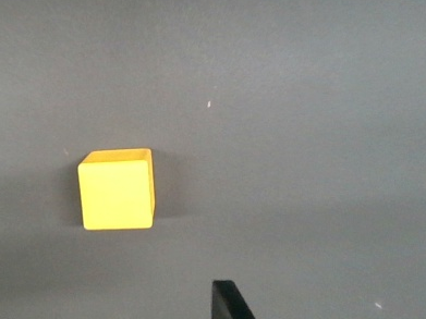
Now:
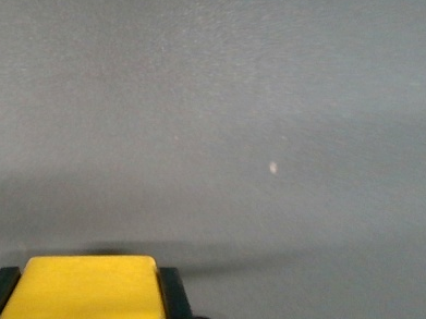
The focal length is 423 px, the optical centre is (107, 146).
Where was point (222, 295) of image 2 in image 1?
[175, 176]
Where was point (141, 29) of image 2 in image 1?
[128, 23]
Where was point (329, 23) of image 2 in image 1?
[236, 19]
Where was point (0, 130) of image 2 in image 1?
[49, 80]
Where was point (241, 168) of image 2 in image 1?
[186, 102]
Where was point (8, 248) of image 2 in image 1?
[53, 148]
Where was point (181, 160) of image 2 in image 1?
[151, 98]
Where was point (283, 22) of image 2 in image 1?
[210, 18]
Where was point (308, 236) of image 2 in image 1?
[225, 142]
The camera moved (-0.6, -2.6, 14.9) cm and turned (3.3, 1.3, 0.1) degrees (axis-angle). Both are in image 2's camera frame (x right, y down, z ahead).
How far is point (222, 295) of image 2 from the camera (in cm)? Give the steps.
Match in image 1: (175, 176)
Lens distortion: small
Corrected for the turn = (175, 176) rotated by (-3.3, -1.3, -0.1) degrees = (166, 200)
Shift in y = 200 - 295 = -95 px
Pixels from centre = 200 - 146 = 54 px
Depth = (focal length * move down - pixels from centre * move ahead) / shift = (423 * (-2.6) - 54 * 14.9) / (-95) = (-1099.8 - 804.6) / (-95) = -1904.4 / (-95) = 20.0 cm
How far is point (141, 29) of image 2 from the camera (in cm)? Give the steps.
Match in image 1: (128, 23)
Lens distortion: small
Corrected for the turn = (128, 23) rotated by (-3.3, -1.3, -0.1) degrees = (118, 49)
Shift in x = 118 - 141 = -23 px
Pixels from centre = 118 - 107 = 11 px
Depth = (focal length * move right - pixels from centre * move ahead) / shift = (423 * (-0.6) - 11 * 14.9) / (-23) = (-253.8 - 163.9) / (-23) = -417.7 / (-23) = 18.2 cm
